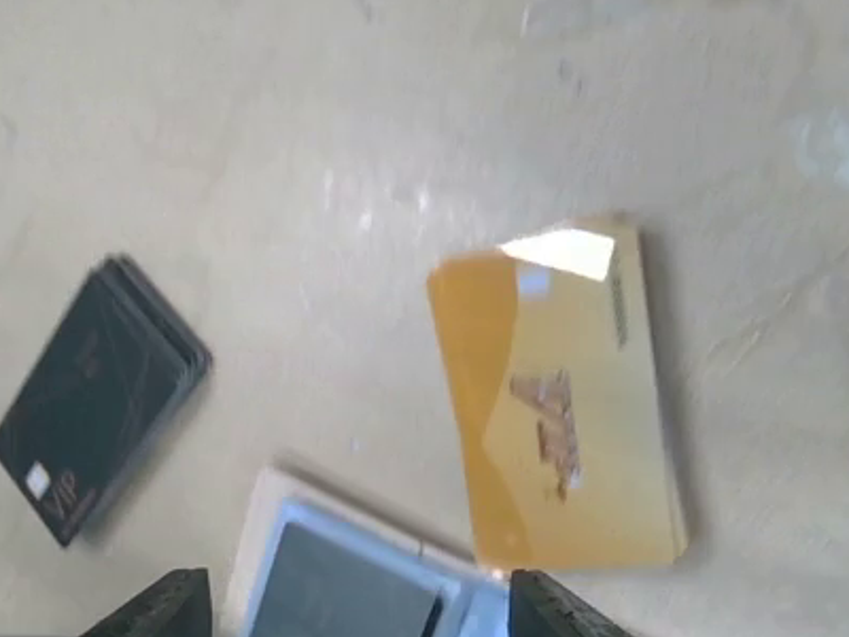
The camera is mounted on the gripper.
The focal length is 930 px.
How long do you think the orange-yellow card @ (540,302) is in mm?
Answer:
Approximately 86mm
From where this photo was taken, how far away is the orange-yellow card @ (540,302) in mm?
Answer:
Approximately 238mm
Can I get the width of the orange-yellow card @ (540,302) in mm?
Answer:
Approximately 53mm
